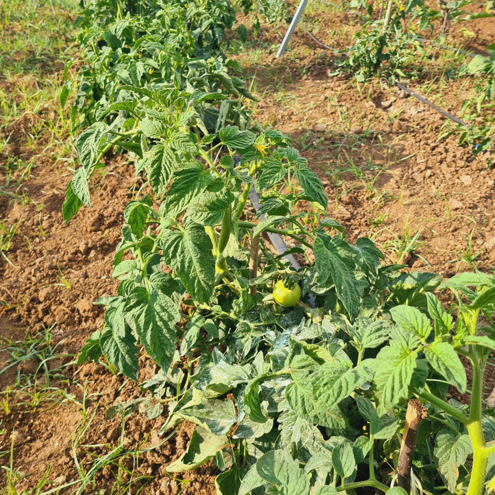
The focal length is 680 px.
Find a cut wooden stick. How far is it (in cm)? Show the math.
Position in the image: (254, 261)
Opposite edges: (252, 295), (255, 235)
Size in pixels = √((255 − 252)² + (295 − 235)²) = 60 px
Physical size ≈ 14.0 cm
Depth = focal length × physical size ÷ size in pixels = 680 × 14.0 ÷ 60 = 158.7 cm
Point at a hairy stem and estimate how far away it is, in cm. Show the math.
Position in the image: (279, 231)
Opposite edges: (238, 221), (310, 244)
Size in pixels = √((310 − 238)² + (244 − 221)²) = 76 px
Physical size ≈ 16.9 cm
Depth = focal length × physical size ÷ size in pixels = 680 × 16.9 ÷ 76 = 151.2 cm
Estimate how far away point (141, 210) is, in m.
1.482
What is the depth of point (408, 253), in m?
2.057
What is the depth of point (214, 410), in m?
1.479
